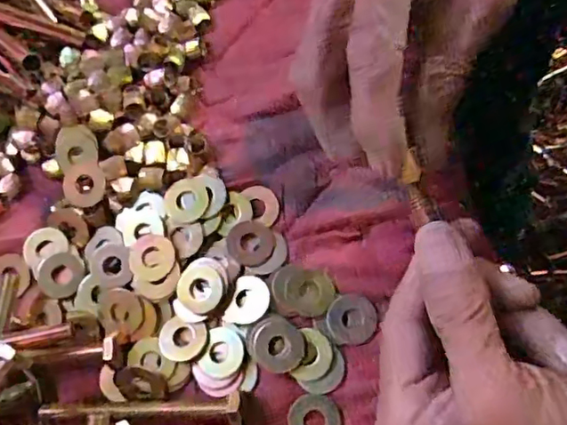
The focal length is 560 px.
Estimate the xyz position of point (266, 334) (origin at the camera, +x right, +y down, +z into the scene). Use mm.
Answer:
(-8, 60, 275)

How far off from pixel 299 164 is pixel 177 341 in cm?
11.5

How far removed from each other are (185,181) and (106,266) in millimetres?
61

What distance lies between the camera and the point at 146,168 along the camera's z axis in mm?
303

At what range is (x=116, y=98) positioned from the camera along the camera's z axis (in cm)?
31.9

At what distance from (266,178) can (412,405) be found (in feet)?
0.490

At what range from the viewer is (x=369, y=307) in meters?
0.279

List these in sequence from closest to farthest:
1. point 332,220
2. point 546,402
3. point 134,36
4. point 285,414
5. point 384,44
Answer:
point 546,402
point 384,44
point 285,414
point 332,220
point 134,36

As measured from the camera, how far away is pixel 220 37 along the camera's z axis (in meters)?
0.343

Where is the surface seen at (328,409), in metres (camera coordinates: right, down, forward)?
(0.022, 0.094, 0.268)

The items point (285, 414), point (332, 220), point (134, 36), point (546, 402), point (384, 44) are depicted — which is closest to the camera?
point (546, 402)

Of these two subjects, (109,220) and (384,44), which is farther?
(109,220)

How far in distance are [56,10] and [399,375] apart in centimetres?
29.7

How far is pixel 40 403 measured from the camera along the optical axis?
0.930ft

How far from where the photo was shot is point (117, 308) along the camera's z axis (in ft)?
0.953

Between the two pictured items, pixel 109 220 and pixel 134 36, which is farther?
pixel 134 36

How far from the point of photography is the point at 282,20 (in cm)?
33.8

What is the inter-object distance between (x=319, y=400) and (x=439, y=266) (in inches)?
4.03

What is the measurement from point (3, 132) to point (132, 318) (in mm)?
138

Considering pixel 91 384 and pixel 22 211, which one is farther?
pixel 22 211

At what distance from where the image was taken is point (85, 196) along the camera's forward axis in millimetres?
311

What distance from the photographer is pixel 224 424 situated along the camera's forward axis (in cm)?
27.0

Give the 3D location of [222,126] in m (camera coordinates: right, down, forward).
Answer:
(-0.035, -0.050, 0.326)
